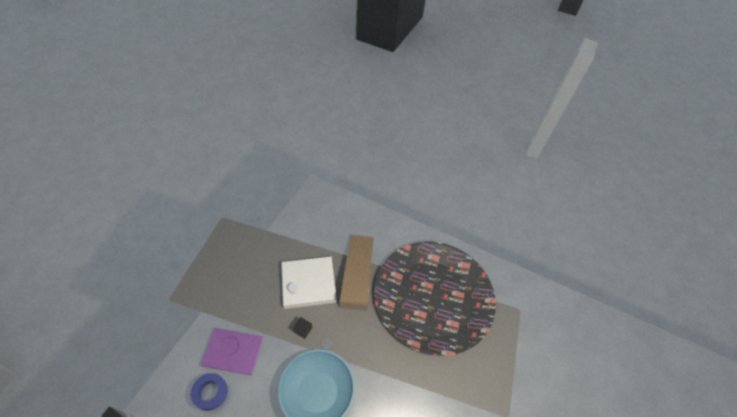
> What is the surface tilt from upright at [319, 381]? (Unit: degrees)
90
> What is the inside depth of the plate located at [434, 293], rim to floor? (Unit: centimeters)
1.8
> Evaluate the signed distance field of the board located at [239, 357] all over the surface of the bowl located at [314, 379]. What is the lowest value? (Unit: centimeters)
6.5
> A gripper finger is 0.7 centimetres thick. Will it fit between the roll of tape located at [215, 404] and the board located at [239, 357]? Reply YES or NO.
YES
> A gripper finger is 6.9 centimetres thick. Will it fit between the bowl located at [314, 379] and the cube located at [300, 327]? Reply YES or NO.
NO
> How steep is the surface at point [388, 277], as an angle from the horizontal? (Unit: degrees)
22
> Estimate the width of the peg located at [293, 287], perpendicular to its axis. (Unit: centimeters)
1.9
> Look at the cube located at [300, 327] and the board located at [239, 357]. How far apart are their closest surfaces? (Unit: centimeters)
5.6
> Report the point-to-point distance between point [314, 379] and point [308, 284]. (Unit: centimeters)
18.0
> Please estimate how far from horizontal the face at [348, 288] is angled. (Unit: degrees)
16
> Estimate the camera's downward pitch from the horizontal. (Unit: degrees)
54
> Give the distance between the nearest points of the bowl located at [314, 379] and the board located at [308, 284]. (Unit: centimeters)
10.2
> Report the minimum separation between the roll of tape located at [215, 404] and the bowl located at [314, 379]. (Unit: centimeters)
9.5
